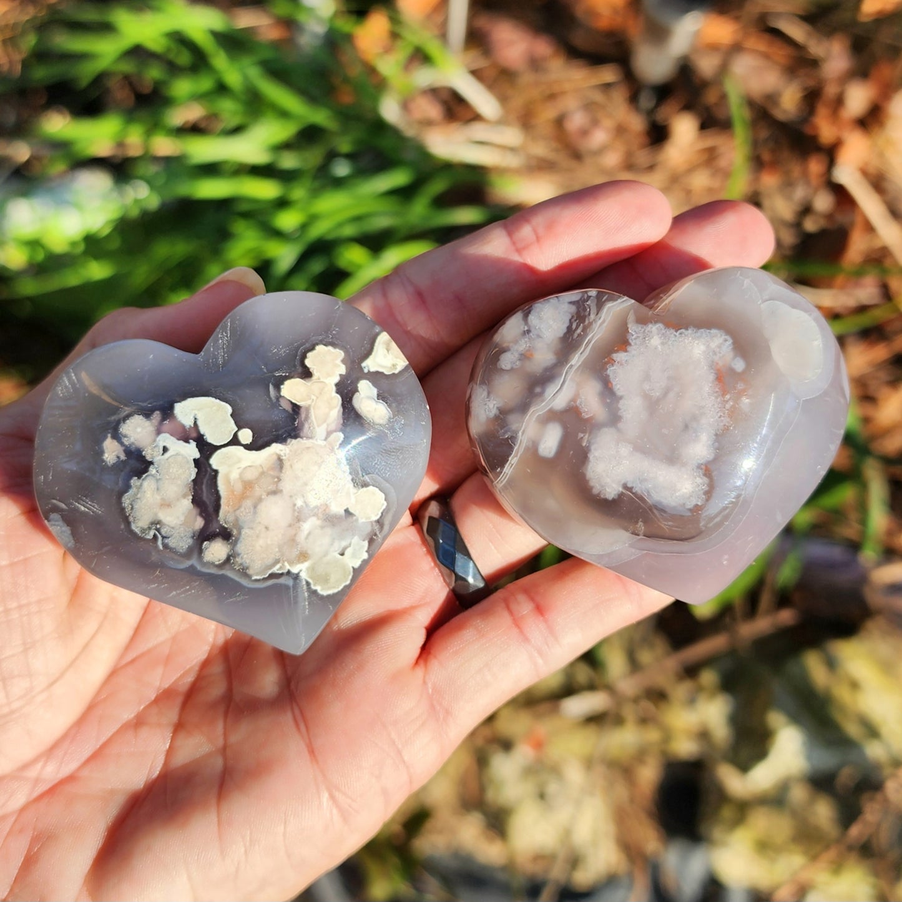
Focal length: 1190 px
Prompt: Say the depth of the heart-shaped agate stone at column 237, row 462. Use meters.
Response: 0.207

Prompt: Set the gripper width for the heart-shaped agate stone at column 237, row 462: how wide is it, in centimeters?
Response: 7.0

